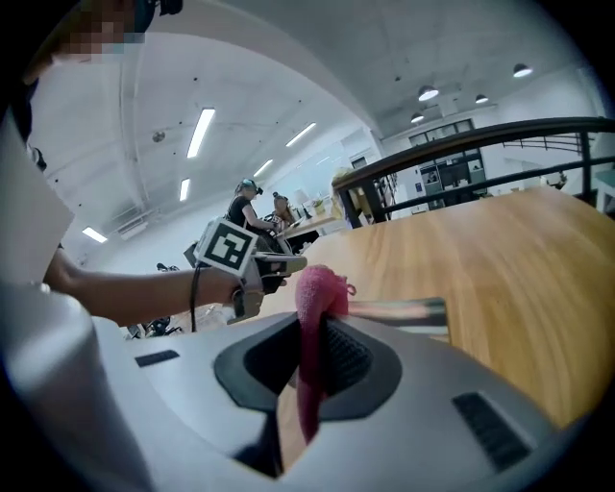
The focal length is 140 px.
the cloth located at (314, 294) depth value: 0.1 meters
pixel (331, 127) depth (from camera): 4.0 meters
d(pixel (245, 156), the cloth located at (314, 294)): 5.9 meters
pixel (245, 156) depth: 4.5 meters
